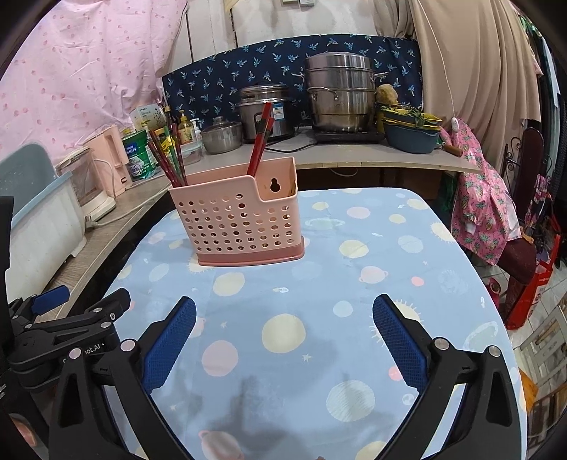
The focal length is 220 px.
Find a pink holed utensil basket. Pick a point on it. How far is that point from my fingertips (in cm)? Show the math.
Where the fingertips would meet: at (286, 298), depth ≈ 12.9 cm
Pink holed utensil basket: at (239, 219), depth ≈ 30.0 cm
Ahead = object depth - fingertip depth = 30.0 - 12.9 = 17.1 cm
Right of the fingertips ≈ -6.4 cm
Down from the fingertips ≈ -6.2 cm
Distance = sqrt(ahead^2 + right^2 + down^2) = sqrt(17.1^2 + (-6.4)^2 + (-6.2)^2) = 19.3 cm
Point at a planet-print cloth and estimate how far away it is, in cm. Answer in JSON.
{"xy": [284, 369], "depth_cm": 20.5}
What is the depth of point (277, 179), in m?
0.33
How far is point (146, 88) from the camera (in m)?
0.80
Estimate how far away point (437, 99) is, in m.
0.73
